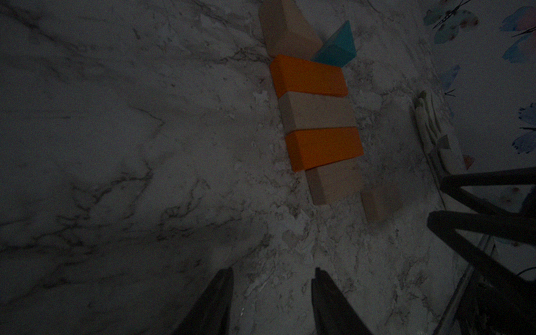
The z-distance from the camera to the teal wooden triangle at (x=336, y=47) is 17.6 cm.
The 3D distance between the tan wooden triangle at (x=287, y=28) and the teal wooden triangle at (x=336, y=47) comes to 6.2 cm.
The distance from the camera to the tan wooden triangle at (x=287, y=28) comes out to 14.0 cm.
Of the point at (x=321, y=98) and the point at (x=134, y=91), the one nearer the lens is the point at (x=134, y=91).
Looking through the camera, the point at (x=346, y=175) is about 16.9 cm away.
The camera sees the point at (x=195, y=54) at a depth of 12.5 cm.
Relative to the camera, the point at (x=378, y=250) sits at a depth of 19.9 cm.
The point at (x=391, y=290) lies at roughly 19.9 cm from the camera.
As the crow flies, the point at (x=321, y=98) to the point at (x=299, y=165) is 6.7 cm.
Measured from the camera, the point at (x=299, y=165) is 14.6 cm away.
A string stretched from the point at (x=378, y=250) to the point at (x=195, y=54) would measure 23.6 cm.
